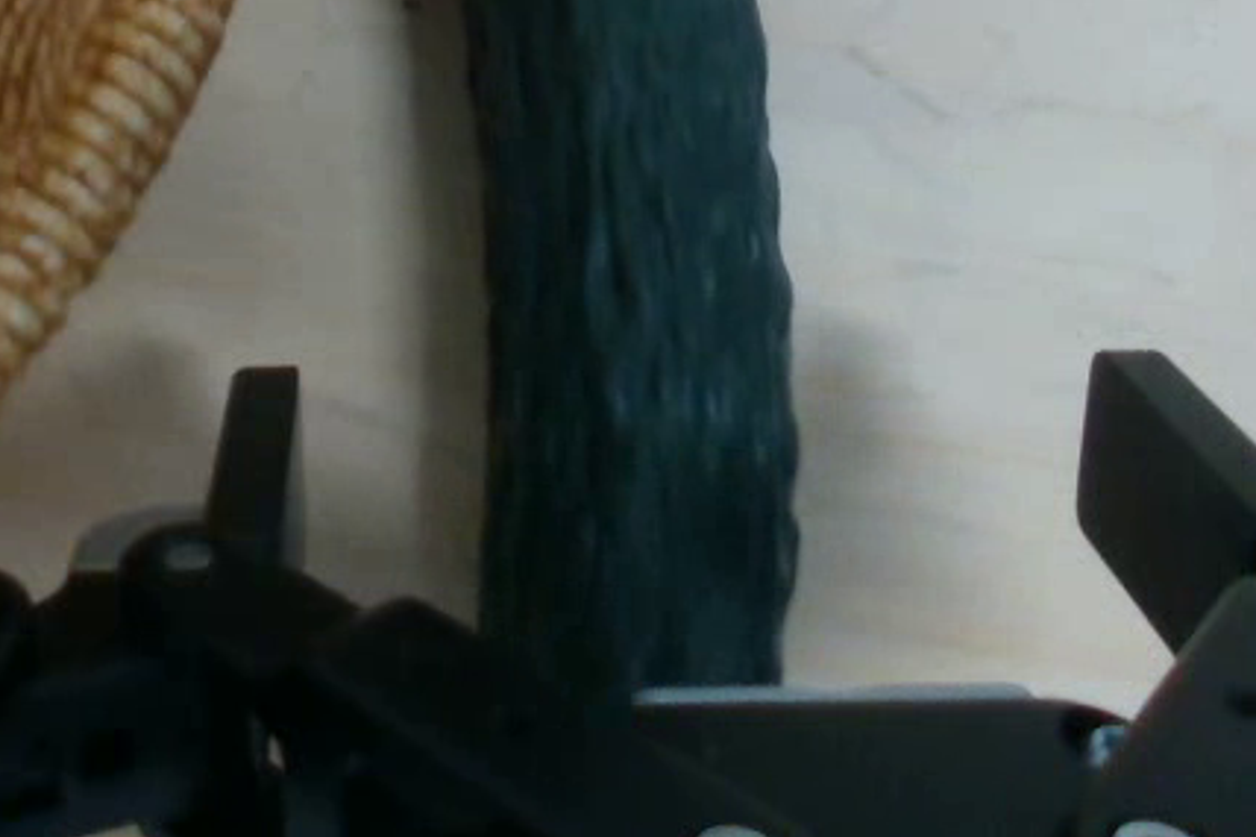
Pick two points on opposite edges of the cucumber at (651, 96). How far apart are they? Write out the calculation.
Physical size ≈ 3.4 cm
Opposite edges: (473, 105), (763, 91)
Size in the image = √((763 - 473)² + (105 - 91)²) = 290 px
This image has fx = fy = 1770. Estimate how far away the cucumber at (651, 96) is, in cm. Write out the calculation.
Depth = focal length · physical size / size in the image = 1770 · 3.4 / 290 = 20.8 cm
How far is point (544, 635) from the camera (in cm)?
19.3
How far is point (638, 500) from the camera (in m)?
0.191
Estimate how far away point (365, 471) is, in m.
0.221
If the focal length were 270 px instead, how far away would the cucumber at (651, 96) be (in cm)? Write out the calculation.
Depth = focal length · physical size / size in the image = 270 · 3.4 / 290 = 3.2 cm
